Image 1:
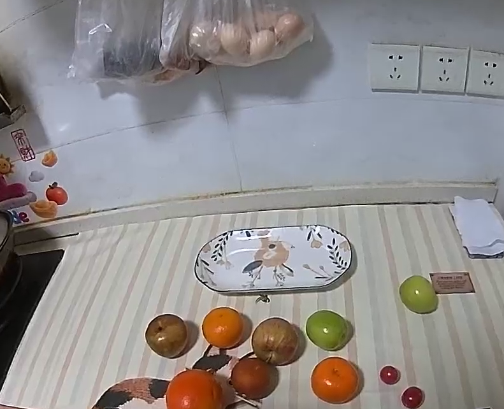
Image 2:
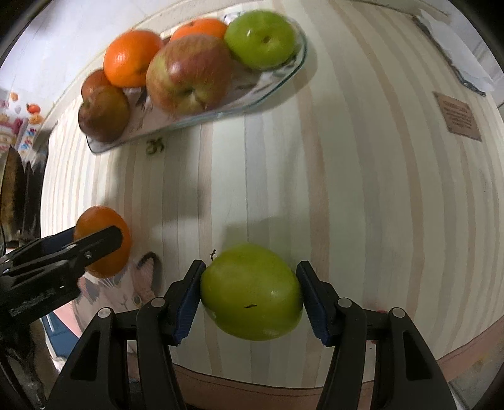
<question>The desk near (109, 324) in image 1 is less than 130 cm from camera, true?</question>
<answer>yes</answer>
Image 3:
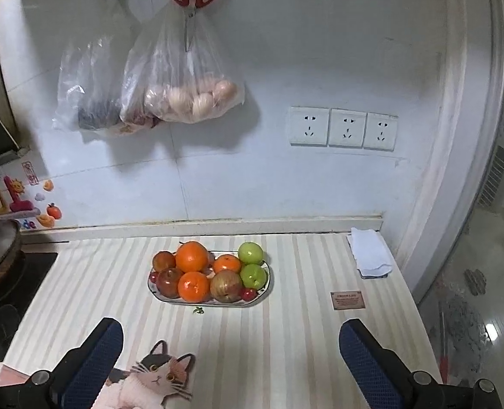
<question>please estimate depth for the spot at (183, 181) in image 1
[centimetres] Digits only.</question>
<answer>82</answer>
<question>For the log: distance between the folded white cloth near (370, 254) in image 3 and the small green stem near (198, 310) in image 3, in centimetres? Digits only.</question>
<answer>43</answer>
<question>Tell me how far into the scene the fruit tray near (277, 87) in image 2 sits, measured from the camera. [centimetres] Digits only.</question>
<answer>11</answer>
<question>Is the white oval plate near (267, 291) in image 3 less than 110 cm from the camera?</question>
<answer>yes</answer>
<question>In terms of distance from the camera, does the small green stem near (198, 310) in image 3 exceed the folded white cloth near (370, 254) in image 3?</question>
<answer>no</answer>
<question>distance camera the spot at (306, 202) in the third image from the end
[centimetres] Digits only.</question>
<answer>81</answer>
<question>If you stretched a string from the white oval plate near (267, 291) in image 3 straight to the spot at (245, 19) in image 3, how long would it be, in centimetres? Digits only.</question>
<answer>57</answer>
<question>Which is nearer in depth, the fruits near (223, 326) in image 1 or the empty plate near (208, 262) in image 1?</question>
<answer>fruits</answer>
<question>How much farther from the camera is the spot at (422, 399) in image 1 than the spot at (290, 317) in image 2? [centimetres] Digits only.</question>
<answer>34</answer>
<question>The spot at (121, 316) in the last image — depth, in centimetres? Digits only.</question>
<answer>49</answer>
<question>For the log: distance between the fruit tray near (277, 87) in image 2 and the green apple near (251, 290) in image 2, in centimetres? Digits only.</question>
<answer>12</answer>
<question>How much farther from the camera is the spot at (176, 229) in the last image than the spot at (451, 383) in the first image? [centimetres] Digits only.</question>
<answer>26</answer>
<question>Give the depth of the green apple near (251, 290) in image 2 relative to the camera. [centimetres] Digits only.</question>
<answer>8</answer>
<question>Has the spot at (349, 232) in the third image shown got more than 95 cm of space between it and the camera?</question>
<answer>no</answer>
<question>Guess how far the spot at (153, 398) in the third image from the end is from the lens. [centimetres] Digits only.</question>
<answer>51</answer>
